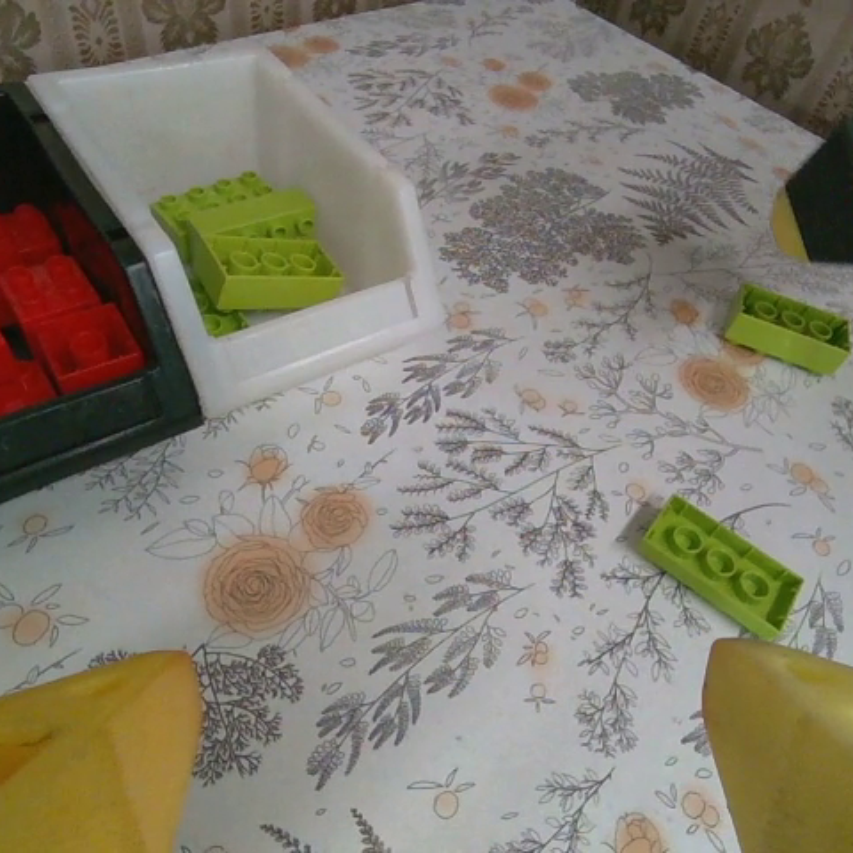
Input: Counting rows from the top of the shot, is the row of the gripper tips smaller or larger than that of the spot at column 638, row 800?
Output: smaller
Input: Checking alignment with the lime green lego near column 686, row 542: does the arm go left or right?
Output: right
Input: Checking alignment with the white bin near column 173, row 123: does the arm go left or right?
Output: left
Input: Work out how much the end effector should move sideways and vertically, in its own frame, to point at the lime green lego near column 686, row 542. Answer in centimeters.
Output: 11 to the right, 10 down
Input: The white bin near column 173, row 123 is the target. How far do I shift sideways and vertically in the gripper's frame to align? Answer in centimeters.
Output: 14 to the left, 6 up
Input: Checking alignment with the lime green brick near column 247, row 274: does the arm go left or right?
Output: left
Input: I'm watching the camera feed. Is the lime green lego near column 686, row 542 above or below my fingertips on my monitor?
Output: above
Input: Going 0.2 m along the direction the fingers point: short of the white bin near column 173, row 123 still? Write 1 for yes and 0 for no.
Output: 1
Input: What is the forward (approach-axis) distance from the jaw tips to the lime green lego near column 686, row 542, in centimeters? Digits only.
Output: 18
